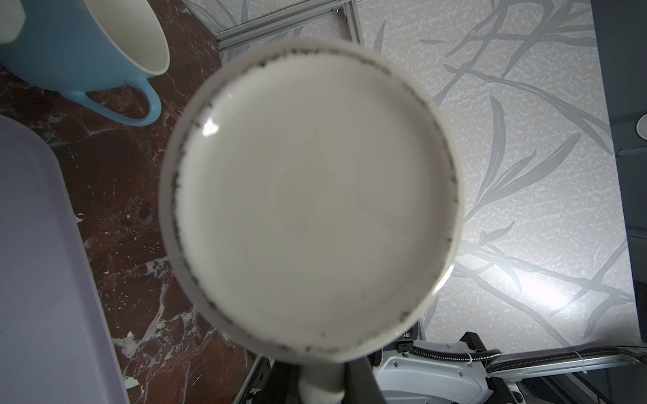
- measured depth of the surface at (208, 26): 60 centimetres
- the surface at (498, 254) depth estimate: 64 centimetres
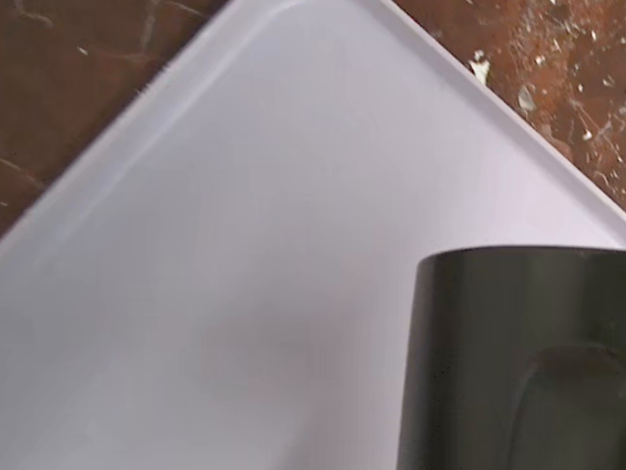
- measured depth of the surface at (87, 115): 28 centimetres
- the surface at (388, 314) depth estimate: 26 centimetres
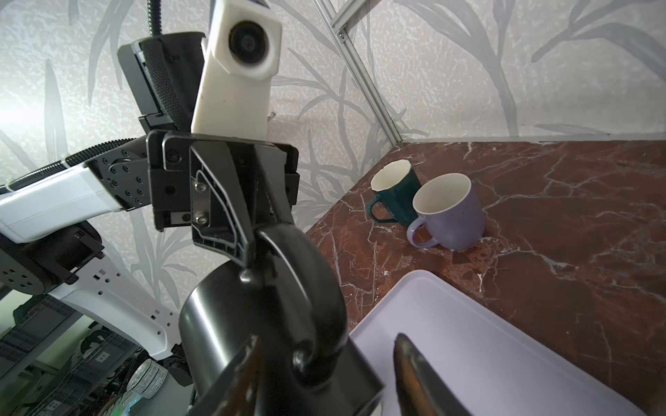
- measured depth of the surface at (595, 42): 33 centimetres
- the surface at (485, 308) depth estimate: 28 centimetres
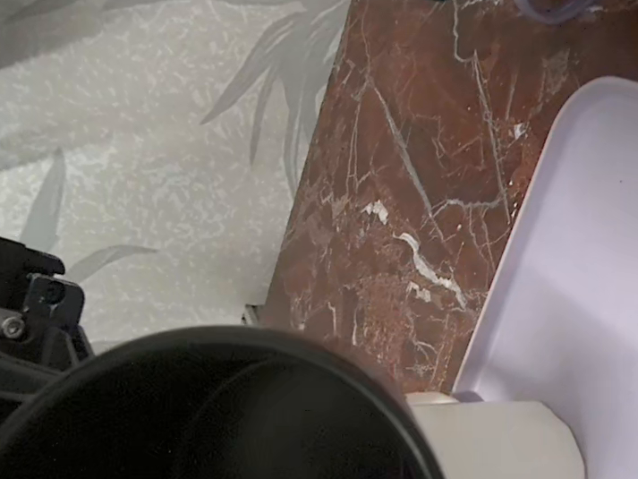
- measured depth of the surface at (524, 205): 34 centimetres
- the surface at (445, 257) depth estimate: 44 centimetres
